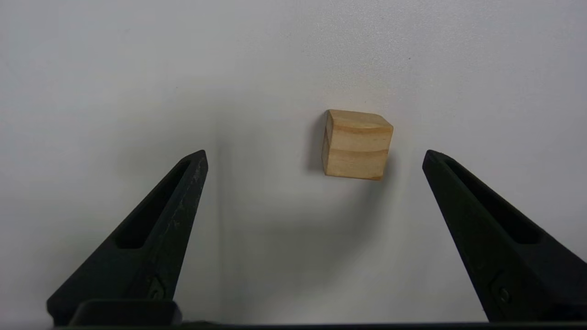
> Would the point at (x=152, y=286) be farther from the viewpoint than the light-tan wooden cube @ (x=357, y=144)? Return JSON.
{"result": false}
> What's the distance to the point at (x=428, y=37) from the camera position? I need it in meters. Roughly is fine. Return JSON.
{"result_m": 0.13}
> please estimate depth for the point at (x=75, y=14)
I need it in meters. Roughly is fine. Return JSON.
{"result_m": 0.13}
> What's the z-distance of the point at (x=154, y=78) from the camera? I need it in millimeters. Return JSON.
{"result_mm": 137}
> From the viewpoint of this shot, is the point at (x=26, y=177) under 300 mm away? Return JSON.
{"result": true}
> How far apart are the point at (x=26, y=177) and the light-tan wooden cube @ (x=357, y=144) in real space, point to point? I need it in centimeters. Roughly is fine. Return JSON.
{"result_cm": 17}
